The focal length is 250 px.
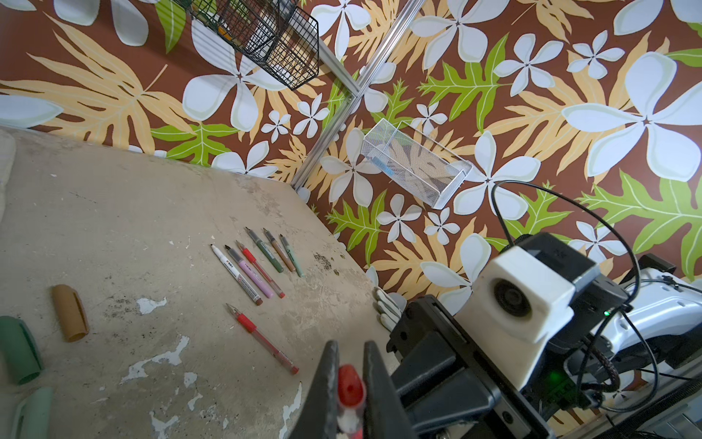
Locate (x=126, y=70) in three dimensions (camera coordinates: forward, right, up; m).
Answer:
(0.424, -0.385, 0.236)

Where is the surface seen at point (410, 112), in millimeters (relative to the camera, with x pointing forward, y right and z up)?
(776, 191, 309)

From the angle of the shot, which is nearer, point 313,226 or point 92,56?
point 92,56

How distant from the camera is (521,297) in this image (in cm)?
11.6

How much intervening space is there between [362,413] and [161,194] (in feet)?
1.674

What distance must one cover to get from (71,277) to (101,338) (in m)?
0.077

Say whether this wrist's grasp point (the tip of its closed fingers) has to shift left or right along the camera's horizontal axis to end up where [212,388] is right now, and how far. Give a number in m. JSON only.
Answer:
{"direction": "left", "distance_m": 0.152}

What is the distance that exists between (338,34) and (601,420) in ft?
3.481

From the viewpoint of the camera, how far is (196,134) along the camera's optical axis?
0.580 m

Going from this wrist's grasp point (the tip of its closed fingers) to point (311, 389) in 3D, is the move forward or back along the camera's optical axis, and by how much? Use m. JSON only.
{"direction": "back", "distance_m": 0.025}

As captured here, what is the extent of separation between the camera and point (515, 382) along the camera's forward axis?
143mm

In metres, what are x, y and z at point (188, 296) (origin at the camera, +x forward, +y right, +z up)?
(0.334, -0.218, -0.101)

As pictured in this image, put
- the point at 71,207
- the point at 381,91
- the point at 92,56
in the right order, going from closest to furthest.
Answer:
the point at 71,207 → the point at 92,56 → the point at 381,91

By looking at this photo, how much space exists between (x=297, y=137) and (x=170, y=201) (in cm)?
46.3

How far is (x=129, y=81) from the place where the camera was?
436 millimetres

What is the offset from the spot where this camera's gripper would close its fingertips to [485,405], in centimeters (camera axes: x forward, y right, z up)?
(3.6, 7.3, -4.4)

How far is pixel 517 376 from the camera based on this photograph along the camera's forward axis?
0.460 ft

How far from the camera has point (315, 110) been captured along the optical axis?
793 mm

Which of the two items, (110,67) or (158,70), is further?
(158,70)

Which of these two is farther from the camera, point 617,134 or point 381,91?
point 381,91

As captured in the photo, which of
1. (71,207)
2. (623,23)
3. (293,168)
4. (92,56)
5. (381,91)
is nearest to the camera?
(71,207)

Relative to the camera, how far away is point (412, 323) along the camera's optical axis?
0.601 ft

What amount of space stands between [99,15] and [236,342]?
491mm

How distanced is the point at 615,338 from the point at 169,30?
73.7cm

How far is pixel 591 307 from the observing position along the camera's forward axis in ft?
0.537

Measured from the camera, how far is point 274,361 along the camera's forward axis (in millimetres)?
345

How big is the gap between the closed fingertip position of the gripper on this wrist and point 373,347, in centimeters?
1.1
